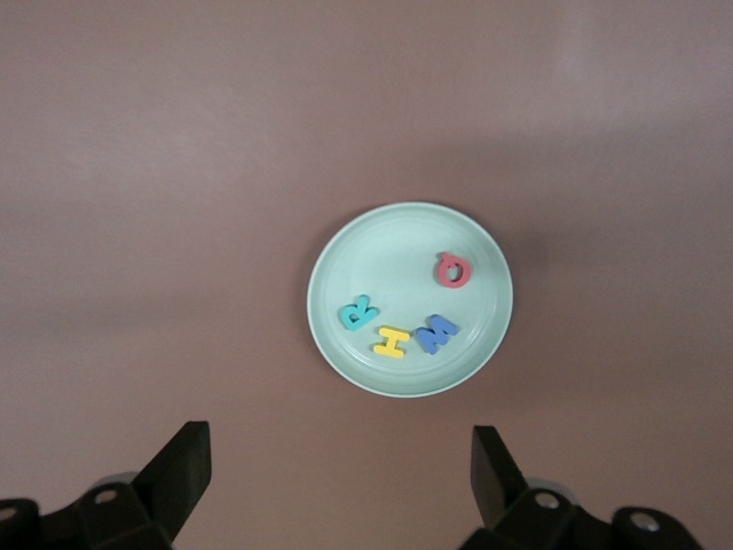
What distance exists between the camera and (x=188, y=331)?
1.503 feet

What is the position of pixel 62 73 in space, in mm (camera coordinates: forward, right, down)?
(385, -269, -180)

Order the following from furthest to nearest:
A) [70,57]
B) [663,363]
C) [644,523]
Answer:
1. [663,363]
2. [70,57]
3. [644,523]

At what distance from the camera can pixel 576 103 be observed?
40.9 centimetres

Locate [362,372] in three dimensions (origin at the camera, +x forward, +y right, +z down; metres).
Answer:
(0.462, -0.008, 0.097)

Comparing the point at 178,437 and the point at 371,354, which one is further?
the point at 371,354

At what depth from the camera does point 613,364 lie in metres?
0.489

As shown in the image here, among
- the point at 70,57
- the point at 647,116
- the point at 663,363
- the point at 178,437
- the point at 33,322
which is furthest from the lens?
the point at 663,363

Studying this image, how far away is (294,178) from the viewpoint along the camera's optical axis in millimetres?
418

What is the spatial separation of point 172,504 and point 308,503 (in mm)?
452

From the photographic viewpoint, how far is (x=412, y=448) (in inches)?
20.04

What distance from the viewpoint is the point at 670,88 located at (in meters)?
0.409

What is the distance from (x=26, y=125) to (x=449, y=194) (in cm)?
39.0

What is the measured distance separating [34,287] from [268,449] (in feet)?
0.963

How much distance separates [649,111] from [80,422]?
66.4 cm

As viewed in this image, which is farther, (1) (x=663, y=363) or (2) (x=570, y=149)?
(1) (x=663, y=363)

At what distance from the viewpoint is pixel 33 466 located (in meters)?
0.495

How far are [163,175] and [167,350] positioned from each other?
17.9 cm

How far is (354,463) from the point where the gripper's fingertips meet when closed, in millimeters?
379

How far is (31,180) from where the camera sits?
0.409 metres

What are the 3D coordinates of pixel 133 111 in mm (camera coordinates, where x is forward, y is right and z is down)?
(396, -213, -151)

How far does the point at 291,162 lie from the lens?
1.359 ft

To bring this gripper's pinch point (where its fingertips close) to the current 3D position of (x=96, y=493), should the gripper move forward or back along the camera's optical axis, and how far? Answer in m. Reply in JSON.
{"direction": "back", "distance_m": 0.060}

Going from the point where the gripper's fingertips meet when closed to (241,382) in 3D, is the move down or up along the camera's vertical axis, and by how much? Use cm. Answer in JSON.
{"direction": "down", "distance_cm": 4.8}

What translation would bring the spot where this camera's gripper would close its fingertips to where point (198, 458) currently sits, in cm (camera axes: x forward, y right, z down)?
(-2.4, -4.4, -0.5)

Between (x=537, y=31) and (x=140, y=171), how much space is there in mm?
382

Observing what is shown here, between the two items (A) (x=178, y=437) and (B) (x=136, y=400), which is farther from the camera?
(B) (x=136, y=400)
